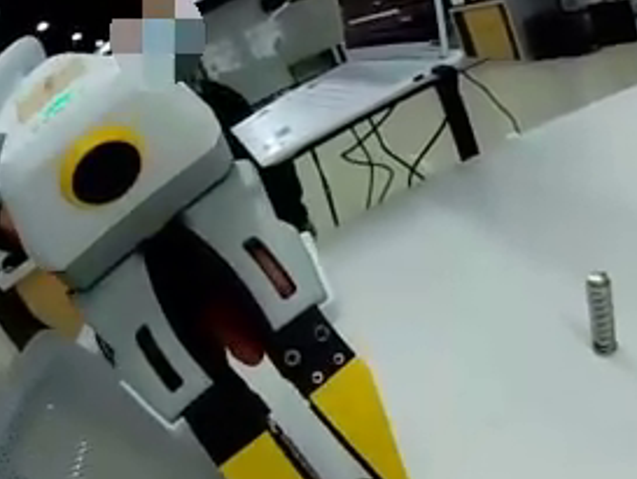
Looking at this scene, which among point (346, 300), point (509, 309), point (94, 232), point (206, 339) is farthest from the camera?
point (346, 300)

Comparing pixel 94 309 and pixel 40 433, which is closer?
pixel 94 309

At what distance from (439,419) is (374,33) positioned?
22.99 inches

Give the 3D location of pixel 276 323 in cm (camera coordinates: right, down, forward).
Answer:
(-1.4, 2.7, 15.7)

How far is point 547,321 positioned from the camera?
0.321 metres

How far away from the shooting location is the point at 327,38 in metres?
5.925

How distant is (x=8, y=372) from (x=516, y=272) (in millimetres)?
386

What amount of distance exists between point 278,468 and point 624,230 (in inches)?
14.63

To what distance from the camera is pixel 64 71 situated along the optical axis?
0.131 m

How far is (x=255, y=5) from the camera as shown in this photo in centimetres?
587.4

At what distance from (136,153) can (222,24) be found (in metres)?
6.490

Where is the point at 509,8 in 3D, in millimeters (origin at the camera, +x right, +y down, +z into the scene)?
(1857, -2445, 4420)

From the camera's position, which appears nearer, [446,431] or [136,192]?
[136,192]

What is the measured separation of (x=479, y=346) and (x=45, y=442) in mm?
296

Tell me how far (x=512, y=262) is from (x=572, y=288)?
0.071 meters

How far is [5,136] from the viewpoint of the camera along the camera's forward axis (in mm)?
128

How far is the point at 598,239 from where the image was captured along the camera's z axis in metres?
0.376

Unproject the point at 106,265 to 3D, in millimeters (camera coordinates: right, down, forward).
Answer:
(-75, 7, 164)

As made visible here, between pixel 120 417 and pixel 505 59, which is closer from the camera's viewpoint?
pixel 120 417

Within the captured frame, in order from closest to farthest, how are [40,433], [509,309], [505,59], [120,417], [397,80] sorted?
[40,433], [120,417], [509,309], [397,80], [505,59]

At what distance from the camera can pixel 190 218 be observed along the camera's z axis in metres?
0.174

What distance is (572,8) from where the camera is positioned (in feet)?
14.348

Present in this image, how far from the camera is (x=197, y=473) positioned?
12.30 inches
